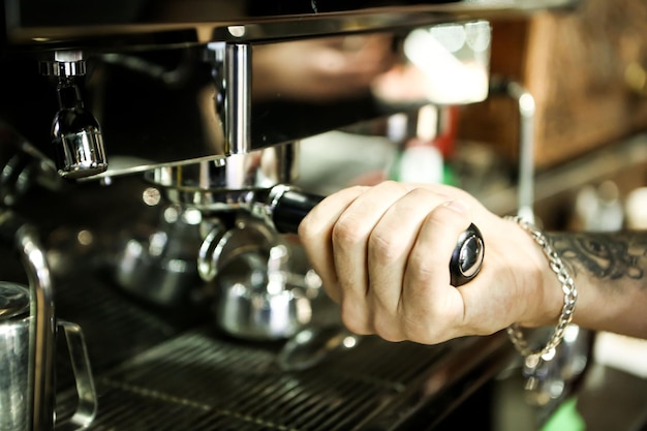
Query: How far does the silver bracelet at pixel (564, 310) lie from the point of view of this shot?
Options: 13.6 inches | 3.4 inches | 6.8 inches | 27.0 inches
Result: 27.0 inches
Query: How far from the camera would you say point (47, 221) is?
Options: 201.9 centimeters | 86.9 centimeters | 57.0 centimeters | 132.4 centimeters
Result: 86.9 centimeters
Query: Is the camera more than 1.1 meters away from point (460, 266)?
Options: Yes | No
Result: No
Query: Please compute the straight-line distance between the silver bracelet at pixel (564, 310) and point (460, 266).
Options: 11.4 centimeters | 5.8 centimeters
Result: 11.4 centimeters
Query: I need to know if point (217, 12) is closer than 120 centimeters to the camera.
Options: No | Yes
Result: Yes
